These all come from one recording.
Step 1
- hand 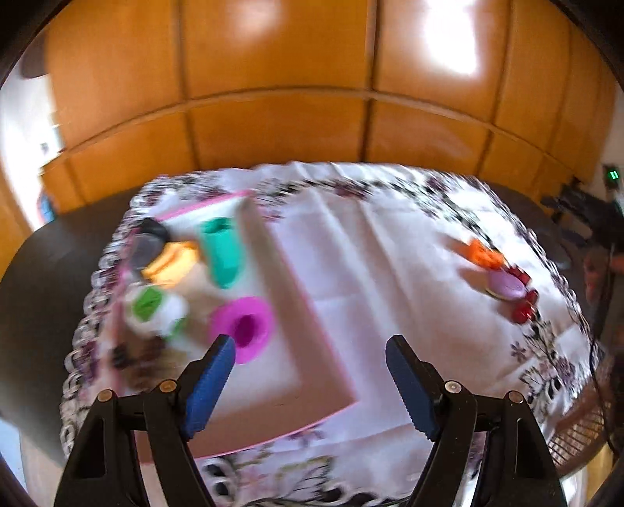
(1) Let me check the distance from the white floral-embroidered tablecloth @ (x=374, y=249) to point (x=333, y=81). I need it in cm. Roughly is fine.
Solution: 36 centimetres
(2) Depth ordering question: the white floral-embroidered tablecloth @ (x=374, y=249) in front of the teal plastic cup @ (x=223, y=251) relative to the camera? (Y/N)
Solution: N
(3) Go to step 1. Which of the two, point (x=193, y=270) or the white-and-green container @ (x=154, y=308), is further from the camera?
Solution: Point (x=193, y=270)
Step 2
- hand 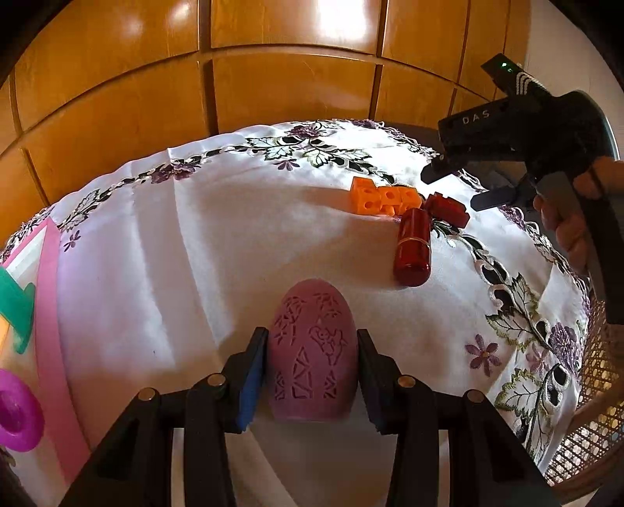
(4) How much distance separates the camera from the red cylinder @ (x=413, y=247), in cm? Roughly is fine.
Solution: 15 centimetres
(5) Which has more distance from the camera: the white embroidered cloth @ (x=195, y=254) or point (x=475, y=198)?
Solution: Point (x=475, y=198)
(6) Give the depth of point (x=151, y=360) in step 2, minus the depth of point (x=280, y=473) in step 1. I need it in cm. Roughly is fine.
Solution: -3 centimetres
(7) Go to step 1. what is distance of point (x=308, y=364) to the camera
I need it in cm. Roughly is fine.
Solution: 19 centimetres
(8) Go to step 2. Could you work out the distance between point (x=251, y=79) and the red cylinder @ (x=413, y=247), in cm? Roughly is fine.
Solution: 42 centimetres
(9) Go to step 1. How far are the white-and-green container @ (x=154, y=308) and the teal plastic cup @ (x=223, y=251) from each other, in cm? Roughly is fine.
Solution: 9 centimetres
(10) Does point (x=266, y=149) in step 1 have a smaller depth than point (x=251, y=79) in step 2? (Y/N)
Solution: N
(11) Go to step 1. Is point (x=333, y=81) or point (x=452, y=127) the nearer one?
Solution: Point (x=333, y=81)
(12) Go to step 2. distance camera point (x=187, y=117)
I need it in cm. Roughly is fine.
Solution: 32 centimetres
